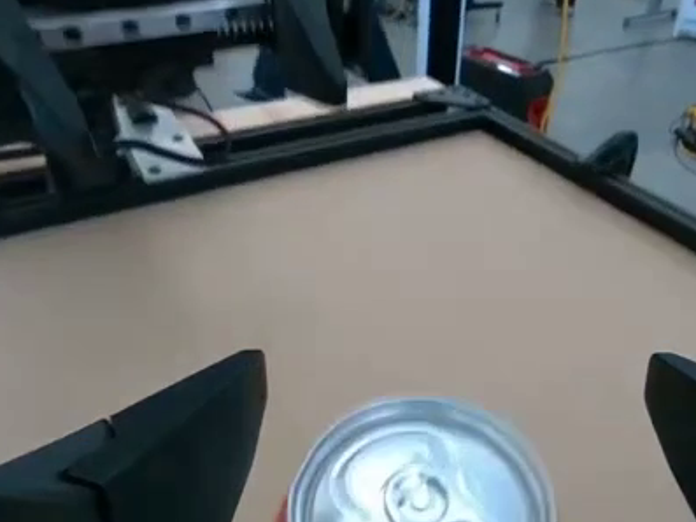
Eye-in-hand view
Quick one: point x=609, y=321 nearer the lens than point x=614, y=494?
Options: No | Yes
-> No
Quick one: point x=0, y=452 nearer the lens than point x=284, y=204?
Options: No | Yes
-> Yes
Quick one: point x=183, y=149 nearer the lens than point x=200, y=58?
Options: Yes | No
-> No
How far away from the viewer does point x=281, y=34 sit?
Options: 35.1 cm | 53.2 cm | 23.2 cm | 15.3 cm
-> 23.2 cm
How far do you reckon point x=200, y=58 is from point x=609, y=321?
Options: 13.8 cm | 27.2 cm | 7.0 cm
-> 27.2 cm
